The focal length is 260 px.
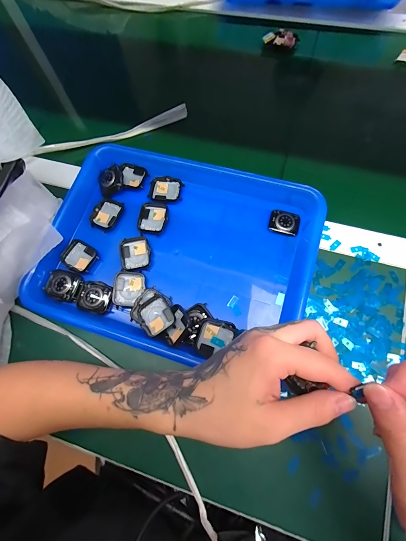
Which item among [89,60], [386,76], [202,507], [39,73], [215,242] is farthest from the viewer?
[89,60]

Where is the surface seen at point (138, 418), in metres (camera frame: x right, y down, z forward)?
(-0.047, 0.108, 0.187)

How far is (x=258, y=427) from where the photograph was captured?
6.53 inches

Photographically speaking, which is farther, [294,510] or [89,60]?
[89,60]

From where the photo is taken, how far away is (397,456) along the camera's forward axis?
152 mm

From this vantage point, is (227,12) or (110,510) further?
(227,12)

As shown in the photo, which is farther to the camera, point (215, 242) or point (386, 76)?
point (386, 76)

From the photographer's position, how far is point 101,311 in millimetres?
319

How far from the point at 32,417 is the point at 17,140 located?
24.0cm

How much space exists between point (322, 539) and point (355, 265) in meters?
0.286

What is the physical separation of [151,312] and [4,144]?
216 mm

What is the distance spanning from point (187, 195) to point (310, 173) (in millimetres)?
316

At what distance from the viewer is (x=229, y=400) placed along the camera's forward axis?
16.8 cm

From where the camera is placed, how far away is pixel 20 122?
22.8 cm

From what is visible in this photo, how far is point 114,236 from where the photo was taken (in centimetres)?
36.0

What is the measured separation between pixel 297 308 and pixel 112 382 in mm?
201

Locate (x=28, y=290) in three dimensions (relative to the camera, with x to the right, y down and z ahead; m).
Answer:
(-0.218, 0.025, 0.320)

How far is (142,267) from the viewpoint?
0.328 metres

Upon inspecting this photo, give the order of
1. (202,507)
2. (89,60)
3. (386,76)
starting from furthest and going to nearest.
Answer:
1. (89,60)
2. (386,76)
3. (202,507)

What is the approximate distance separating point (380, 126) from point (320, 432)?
1.657ft

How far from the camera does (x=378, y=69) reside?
0.430 meters

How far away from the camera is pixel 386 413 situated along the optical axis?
157 mm

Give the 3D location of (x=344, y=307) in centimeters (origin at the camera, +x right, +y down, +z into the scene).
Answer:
(16.8, 4.4, 30.6)
